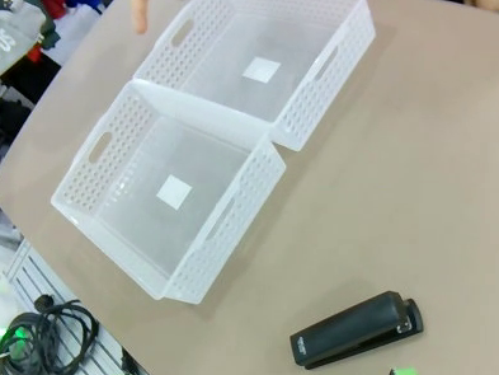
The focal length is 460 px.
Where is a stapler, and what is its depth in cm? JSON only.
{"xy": [356, 329], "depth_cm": 38.3}
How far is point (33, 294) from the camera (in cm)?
92.3
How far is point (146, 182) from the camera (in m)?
0.640
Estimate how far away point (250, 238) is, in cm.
52.5
